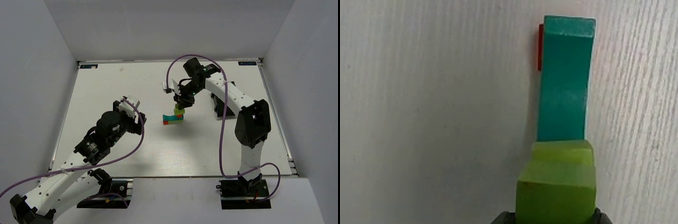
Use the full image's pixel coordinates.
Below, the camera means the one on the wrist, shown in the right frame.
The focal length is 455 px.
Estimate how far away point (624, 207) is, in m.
0.28
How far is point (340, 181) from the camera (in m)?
0.28
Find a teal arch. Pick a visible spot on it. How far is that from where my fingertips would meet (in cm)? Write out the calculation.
Where the fingertips would meet: pixel (554, 223), depth ~ 14.9 cm
Teal arch: pixel (563, 80), depth ~ 22.7 cm
Forward = object depth - fingertip depth = 22.7 - 14.9 = 7.8 cm
Right of the fingertips ~ 0.1 cm
Down from the fingertips ~ -6.3 cm
Total distance = sqrt(forward**2 + right**2 + down**2) = sqrt(7.8**2 + 0.1**2 + (-6.3)**2) = 10.0 cm
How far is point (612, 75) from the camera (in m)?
0.27
